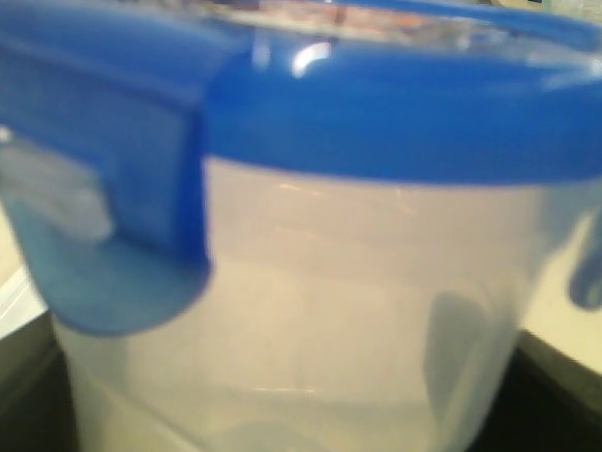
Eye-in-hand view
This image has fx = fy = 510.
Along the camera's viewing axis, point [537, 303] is 313 mm out.
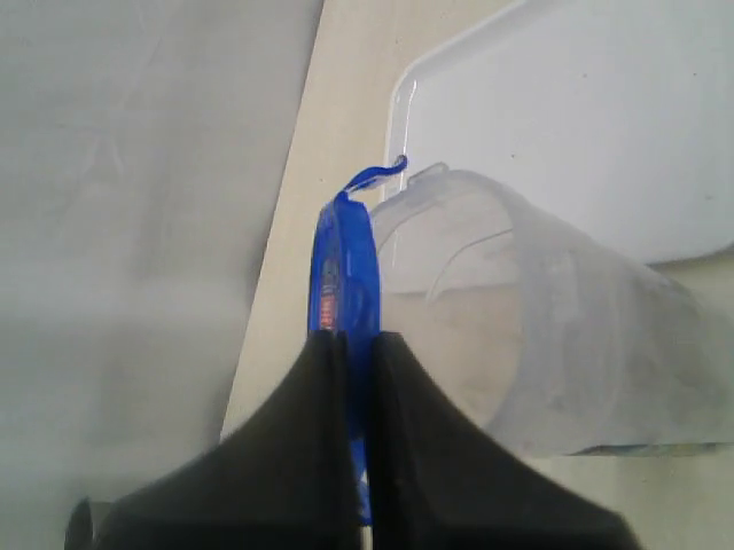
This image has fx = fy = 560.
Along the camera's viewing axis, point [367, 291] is 126 mm out.
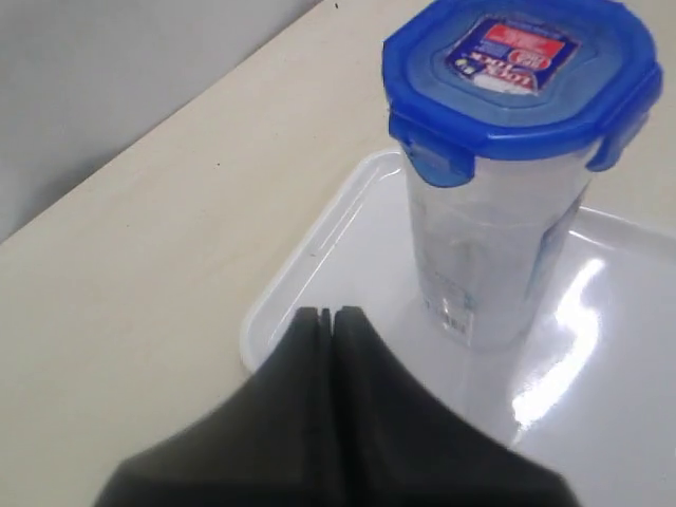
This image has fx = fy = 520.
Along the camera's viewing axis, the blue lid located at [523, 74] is 174 mm out.
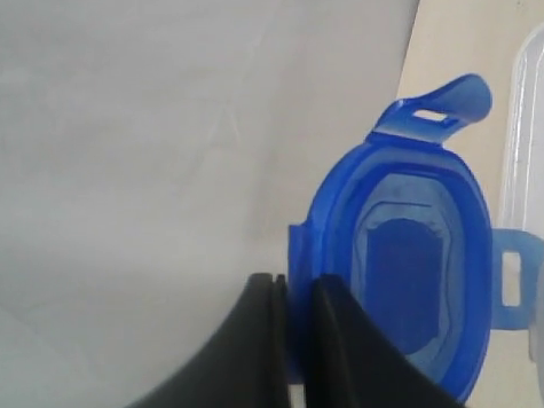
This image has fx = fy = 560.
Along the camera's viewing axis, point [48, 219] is 497 mm out.
